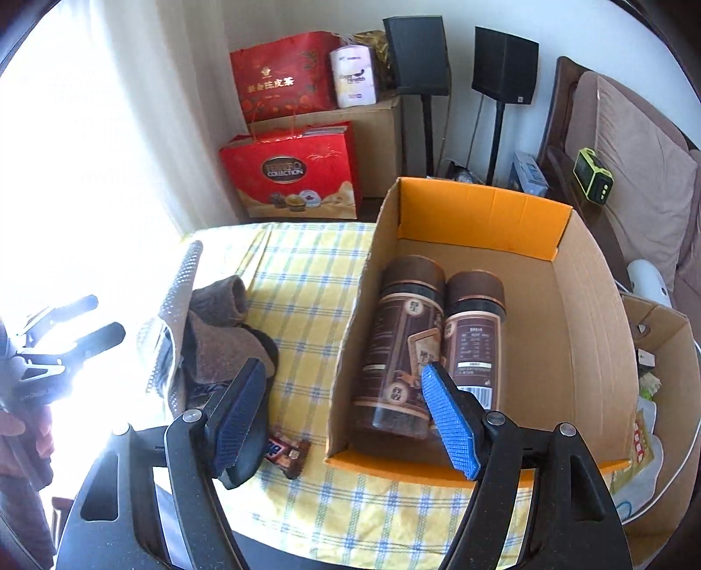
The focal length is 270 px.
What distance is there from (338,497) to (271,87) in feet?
2.396

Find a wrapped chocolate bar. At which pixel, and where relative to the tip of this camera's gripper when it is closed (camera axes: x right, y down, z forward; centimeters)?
(289,456), offset (-4.8, 10.6, 6.9)

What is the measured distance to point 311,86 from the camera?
47.2cm

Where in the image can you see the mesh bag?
[179,298]

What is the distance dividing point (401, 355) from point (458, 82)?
2.901ft

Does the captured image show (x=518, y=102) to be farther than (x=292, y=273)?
Yes

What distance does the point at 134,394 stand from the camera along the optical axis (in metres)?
0.264

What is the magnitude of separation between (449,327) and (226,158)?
0.632 metres

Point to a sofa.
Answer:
[635,167]

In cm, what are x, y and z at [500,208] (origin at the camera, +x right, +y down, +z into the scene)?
(19.0, -10.0, 27.5)

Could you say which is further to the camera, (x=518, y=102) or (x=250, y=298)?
(x=518, y=102)

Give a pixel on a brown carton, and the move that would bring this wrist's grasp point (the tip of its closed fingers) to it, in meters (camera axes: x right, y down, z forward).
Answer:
(377, 132), offset (0.076, -0.406, 0.418)

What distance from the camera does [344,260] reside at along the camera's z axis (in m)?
0.348

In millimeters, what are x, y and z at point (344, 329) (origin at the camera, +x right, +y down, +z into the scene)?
(0, 41, 288)

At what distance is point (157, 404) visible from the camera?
25.3 centimetres

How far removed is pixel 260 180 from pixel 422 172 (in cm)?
57.7

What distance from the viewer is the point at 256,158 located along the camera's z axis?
55.9 cm

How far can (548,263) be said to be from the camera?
0.972 ft

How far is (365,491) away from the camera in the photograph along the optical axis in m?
0.186

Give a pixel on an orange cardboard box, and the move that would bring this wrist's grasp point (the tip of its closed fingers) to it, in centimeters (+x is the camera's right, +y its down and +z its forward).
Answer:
[477, 215], offset (16.3, -12.9, 16.4)

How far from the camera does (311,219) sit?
2.264 ft
